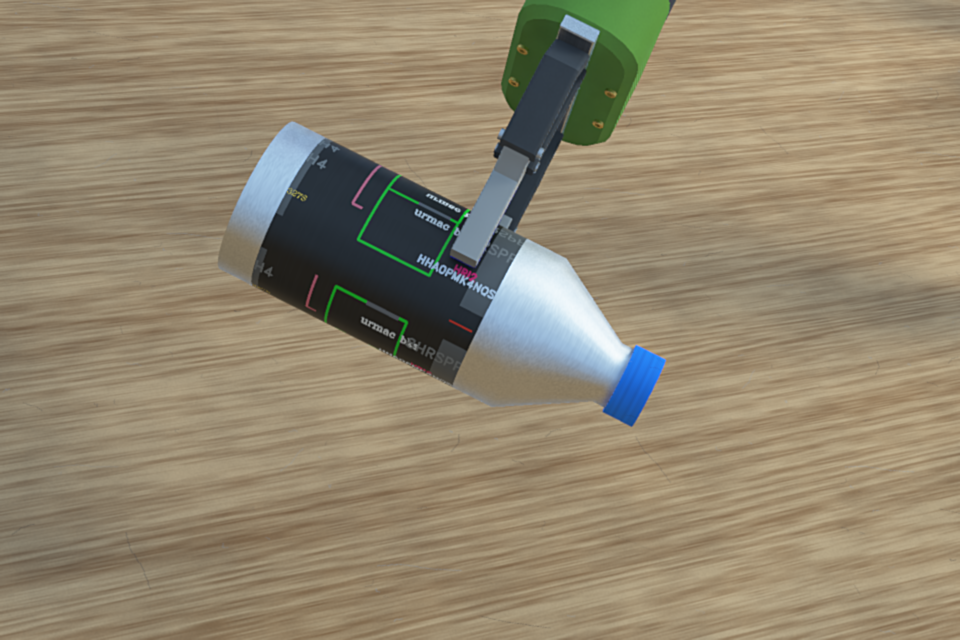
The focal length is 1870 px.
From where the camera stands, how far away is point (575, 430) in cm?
90.9

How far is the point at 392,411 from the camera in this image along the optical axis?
0.892 metres

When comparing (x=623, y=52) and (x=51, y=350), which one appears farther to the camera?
(x=51, y=350)

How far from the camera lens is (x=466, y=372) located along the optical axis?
2.375 feet

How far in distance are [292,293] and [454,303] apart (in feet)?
0.217

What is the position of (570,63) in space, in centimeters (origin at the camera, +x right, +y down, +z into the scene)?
(3.4, -9.7, 70.8)

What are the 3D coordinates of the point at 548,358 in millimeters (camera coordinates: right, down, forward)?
(26, 15, 719)

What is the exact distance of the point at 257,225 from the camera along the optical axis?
71.9 centimetres

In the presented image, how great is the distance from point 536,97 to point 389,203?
0.071 m

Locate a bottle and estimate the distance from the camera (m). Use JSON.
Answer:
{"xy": [420, 296], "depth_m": 0.715}

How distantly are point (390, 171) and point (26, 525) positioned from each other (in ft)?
0.704

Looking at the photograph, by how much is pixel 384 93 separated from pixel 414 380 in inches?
11.42

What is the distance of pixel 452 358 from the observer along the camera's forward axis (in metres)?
0.722

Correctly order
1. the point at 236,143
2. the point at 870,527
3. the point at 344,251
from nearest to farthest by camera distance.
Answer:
1. the point at 344,251
2. the point at 870,527
3. the point at 236,143

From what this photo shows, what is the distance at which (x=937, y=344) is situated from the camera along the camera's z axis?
1039mm

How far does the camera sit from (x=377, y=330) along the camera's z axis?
2.384ft

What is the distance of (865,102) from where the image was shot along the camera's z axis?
1.276 meters

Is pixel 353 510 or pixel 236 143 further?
pixel 236 143
